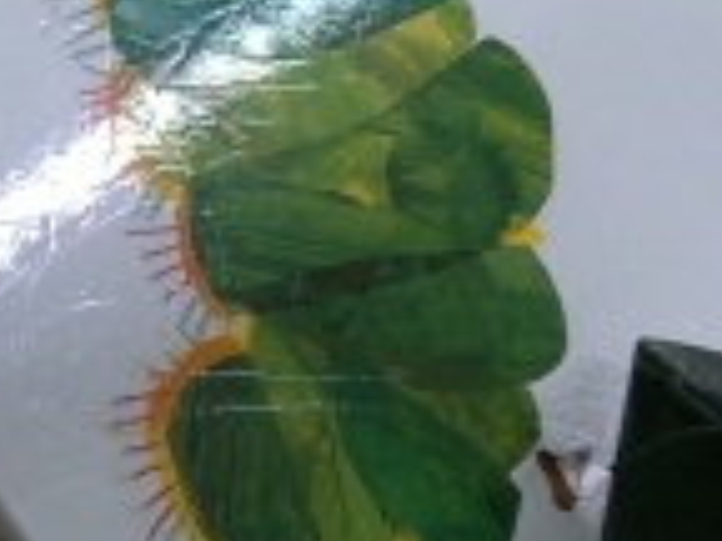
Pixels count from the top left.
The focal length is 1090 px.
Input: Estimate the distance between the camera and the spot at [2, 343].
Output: Around 3.3 inches
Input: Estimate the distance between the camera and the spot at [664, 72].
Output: Around 4.8 inches
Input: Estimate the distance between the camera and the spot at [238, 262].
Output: Around 3.7 inches
